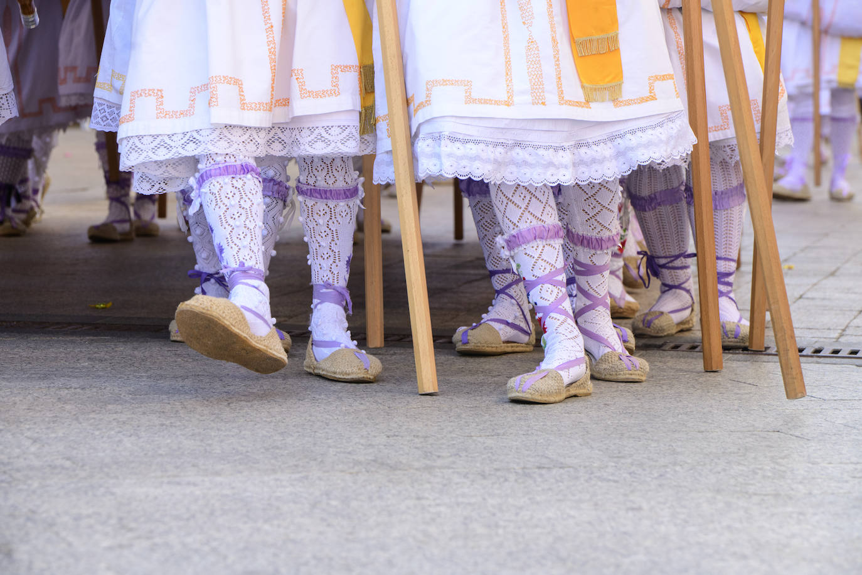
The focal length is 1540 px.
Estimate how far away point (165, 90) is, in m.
3.238
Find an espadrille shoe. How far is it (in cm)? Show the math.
Pixel: (278, 333)
Endpoints: (168, 331), (292, 341)
Span in the image = sqrt((292 - 168)**2 + (341 - 331)**2) = 124 px
Physical span ~ 30.2 cm
Depth = focal length * physical span / span in the image = 1540 * 30.2 / 124 = 375.1 cm
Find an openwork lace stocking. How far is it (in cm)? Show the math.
Pixel: (541, 270)
Endpoints: (516, 184), (573, 380)
Span in the image = sqrt((573 - 516)**2 + (380 - 184)**2) = 204 px
Physical span ~ 43.1 cm
Depth = focal length * physical span / span in the image = 1540 * 43.1 / 204 = 325.4 cm
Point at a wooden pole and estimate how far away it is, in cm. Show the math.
Pixel: (372, 257)
Endpoints: (371, 155), (374, 346)
Span in the image = sqrt((374 - 371)**2 + (346 - 155)**2) = 191 px
Physical span ~ 46.1 cm
Depth = focal length * physical span / span in the image = 1540 * 46.1 / 191 = 371.7 cm
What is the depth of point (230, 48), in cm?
318.7
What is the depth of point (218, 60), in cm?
316.6
